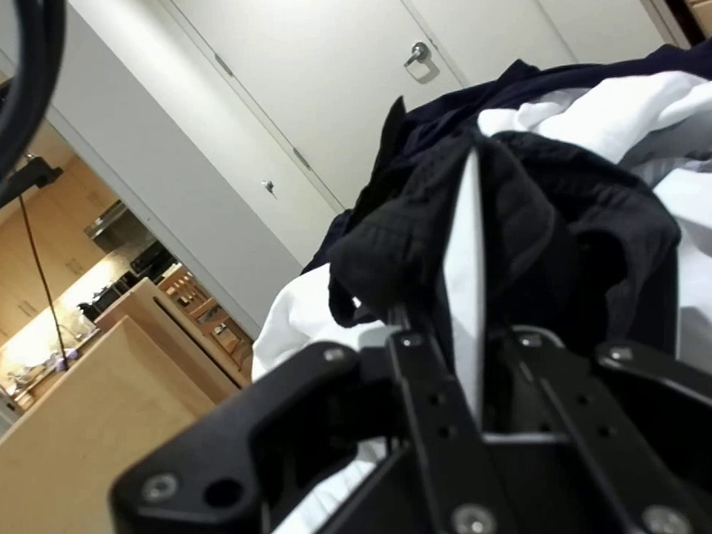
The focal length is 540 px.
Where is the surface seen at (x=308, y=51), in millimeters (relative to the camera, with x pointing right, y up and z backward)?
(-254, 1137, -2870)

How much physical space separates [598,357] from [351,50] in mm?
2966

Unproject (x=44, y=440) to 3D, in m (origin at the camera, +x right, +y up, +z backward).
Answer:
(-0.248, -0.139, -0.428)

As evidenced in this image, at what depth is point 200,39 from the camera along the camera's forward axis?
286.7 cm

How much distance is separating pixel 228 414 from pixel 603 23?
2.883 m

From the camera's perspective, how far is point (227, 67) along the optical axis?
9.571ft

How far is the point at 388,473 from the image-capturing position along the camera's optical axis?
89mm

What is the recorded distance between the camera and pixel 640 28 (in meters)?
2.399

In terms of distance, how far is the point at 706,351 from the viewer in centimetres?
24.0

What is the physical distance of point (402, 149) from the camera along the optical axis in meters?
0.449

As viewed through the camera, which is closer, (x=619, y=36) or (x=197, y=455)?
(x=197, y=455)

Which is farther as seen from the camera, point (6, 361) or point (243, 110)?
point (6, 361)

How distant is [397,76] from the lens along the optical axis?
289.0 centimetres

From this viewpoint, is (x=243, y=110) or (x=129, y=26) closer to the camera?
(x=129, y=26)

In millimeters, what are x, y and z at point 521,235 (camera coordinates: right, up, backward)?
(43, 8, -144)

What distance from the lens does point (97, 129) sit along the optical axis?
1662mm

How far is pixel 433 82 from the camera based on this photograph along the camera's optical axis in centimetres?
289.1

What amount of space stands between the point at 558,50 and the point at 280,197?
162.1cm

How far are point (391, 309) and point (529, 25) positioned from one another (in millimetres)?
2961

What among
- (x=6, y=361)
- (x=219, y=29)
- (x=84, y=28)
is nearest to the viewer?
(x=84, y=28)

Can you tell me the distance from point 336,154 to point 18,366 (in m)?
4.062

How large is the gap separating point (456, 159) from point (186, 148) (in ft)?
5.560

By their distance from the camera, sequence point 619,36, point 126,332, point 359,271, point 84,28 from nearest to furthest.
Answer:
point 359,271
point 126,332
point 84,28
point 619,36
